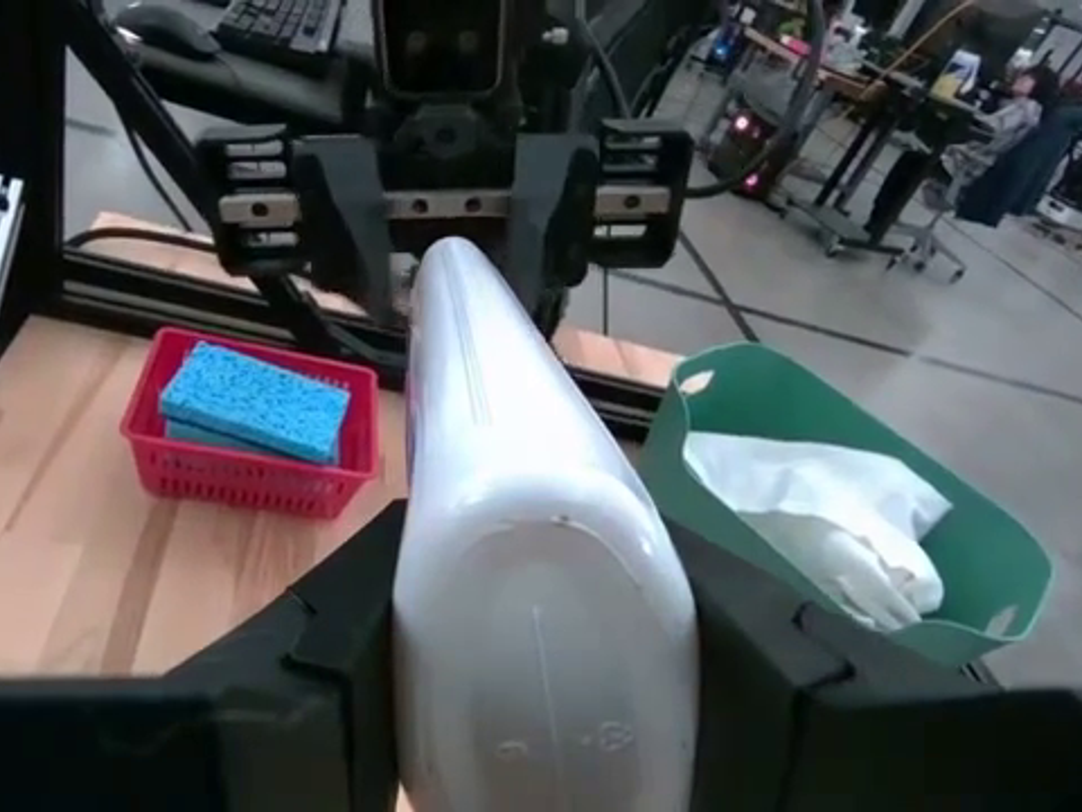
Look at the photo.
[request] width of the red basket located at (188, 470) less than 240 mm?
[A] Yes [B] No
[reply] [A]
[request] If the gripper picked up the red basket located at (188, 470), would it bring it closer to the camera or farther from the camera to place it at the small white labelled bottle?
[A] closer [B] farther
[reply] [A]
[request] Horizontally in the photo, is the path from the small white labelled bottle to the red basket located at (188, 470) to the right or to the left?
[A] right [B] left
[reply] [B]
